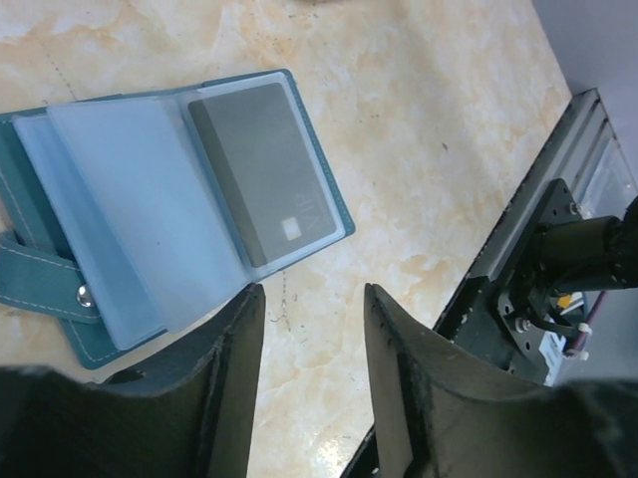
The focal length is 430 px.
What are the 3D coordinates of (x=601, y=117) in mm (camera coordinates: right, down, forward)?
(379, -164, 578)

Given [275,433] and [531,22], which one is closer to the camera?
[275,433]

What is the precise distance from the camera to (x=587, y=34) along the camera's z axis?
546 mm

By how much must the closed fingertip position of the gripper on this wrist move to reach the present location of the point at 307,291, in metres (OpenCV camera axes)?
(-0.004, 0.010, 0.092)

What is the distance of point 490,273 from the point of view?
35.5 cm

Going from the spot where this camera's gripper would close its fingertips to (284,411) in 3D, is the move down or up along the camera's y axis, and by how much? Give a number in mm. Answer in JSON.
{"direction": "down", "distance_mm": 70}

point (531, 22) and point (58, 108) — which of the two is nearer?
point (58, 108)

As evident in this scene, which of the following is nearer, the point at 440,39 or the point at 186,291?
the point at 186,291

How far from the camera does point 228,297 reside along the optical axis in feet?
0.648

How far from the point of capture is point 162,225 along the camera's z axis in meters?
0.184

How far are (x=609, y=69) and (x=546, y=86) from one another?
14.3 centimetres

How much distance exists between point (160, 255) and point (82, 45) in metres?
0.099

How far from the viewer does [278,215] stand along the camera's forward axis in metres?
0.219

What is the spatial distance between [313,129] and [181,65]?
0.262 ft

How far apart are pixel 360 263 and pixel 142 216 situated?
0.137 m

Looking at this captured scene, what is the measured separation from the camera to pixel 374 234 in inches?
11.06

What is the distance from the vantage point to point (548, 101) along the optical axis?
48.4 centimetres

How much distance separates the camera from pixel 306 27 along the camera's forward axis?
270 mm

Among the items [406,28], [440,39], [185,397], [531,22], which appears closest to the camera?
[185,397]

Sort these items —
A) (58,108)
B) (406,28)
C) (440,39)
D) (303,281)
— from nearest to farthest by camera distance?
(58,108) → (303,281) → (406,28) → (440,39)

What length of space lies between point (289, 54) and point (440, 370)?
0.751 feet

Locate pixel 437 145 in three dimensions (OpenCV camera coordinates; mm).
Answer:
(92, -73, 339)

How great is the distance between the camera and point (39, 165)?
15.4 cm

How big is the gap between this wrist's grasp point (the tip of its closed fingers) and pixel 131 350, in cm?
8.4

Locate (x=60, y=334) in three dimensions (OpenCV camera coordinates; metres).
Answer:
(-0.101, 0.037, 0.165)

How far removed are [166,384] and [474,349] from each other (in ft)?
0.990

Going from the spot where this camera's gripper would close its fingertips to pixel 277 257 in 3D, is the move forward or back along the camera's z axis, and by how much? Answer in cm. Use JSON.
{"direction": "forward", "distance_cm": 6.7}
